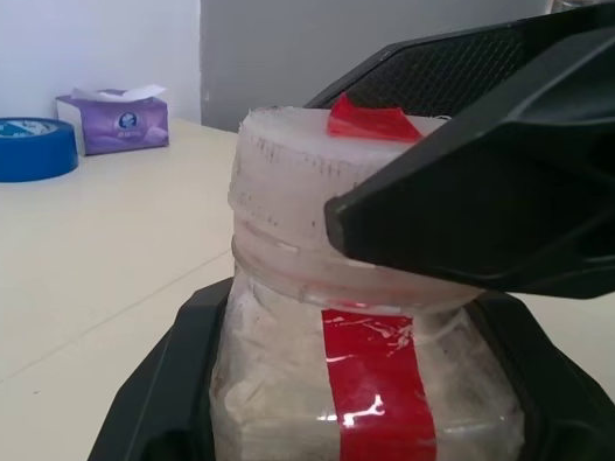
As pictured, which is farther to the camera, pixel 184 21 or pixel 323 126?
pixel 184 21

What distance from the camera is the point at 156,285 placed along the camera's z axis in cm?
32.8

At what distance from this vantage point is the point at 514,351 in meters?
0.066

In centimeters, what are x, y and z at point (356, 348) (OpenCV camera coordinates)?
(0.7, 1.6, 6.2)

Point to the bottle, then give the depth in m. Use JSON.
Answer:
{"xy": [362, 435], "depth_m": 0.056}

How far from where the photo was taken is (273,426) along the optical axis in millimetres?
57

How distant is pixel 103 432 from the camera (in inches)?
2.33

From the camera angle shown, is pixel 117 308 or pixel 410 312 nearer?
pixel 410 312

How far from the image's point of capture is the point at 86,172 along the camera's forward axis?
1.790ft

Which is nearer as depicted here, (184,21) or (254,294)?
(254,294)

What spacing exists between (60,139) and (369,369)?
559 mm

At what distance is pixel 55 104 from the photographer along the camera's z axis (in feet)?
2.117

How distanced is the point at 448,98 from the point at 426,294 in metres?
0.047

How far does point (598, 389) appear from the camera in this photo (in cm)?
6.3

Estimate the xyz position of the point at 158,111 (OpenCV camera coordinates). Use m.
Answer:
(-0.205, -0.164, 0.641)

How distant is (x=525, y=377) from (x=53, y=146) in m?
0.562

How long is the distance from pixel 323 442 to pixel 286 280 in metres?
0.022

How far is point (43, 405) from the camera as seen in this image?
8.68 inches
